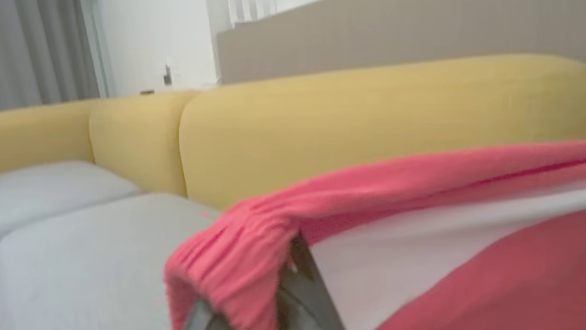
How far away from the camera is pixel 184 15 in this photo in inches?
69.77

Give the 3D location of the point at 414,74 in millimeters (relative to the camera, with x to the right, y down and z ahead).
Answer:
(206, -154, 727)

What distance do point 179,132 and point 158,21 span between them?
2.971 feet

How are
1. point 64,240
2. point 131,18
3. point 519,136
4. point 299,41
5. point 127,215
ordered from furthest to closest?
point 131,18 → point 299,41 → point 127,215 → point 64,240 → point 519,136

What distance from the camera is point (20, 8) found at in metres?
2.69

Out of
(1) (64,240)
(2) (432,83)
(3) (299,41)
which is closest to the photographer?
(2) (432,83)

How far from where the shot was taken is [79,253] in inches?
32.25

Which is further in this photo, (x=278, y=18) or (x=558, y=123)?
(x=278, y=18)

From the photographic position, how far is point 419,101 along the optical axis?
0.68 meters

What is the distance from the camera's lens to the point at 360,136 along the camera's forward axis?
0.75m

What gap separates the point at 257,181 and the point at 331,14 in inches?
20.26

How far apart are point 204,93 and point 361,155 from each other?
0.73 m

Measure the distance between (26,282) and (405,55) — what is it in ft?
3.16

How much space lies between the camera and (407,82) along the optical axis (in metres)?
0.72

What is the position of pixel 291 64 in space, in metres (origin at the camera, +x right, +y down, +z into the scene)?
(-0.007, -0.319, 1.329)

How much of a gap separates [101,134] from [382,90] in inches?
68.46

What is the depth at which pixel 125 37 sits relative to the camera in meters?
2.38

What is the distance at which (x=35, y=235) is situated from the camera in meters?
0.97

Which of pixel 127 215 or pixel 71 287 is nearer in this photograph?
pixel 71 287

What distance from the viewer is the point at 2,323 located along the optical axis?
69.8 cm

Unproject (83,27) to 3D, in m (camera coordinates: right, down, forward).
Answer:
(-1.556, -1.021, 2.959)

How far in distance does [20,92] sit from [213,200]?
229.1 centimetres

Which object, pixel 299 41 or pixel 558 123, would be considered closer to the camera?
pixel 558 123
